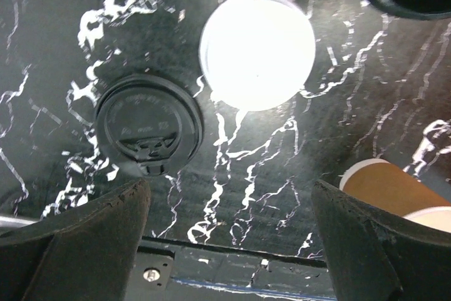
Is the black lid positioned on the right or on the left of the brown cup, as seen in the image? -> Left
As seen in the frame, should the black lid be carried up or down to reach the brown cup? -> Down
Quick check: is the black lid narrow enough for fingers that open to 5.9 centimeters? Yes or no? -> No
